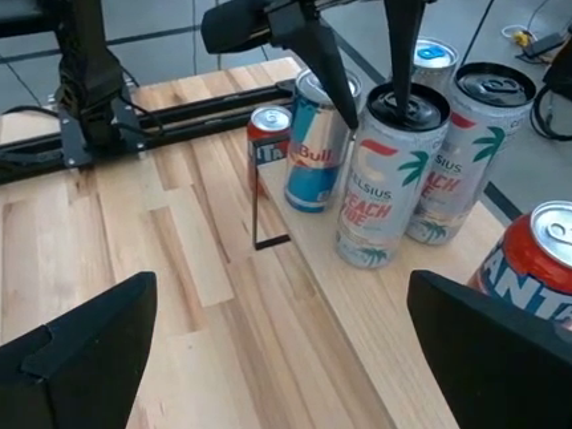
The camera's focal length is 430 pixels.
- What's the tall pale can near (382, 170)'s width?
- about 50mm
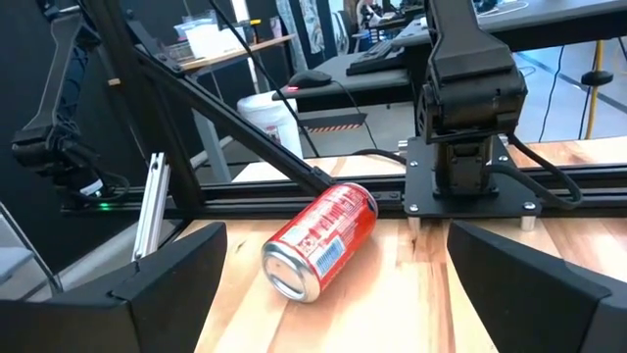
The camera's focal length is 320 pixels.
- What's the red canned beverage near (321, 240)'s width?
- about 60mm
